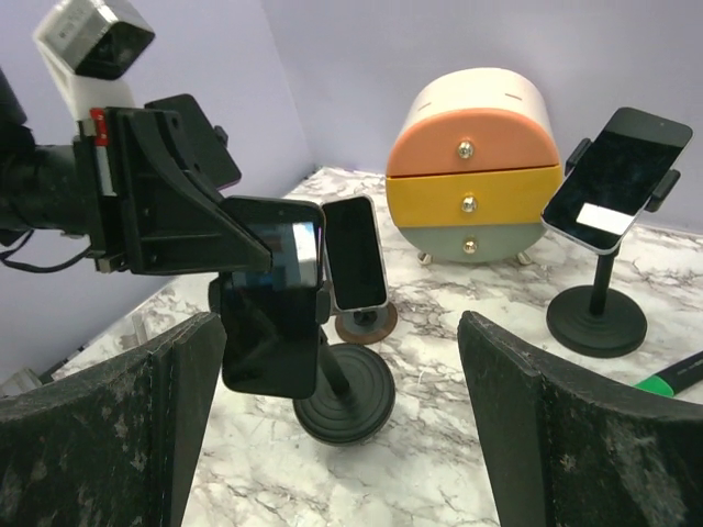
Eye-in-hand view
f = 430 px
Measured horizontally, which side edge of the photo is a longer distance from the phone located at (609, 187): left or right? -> Left
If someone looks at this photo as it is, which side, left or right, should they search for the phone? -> Right
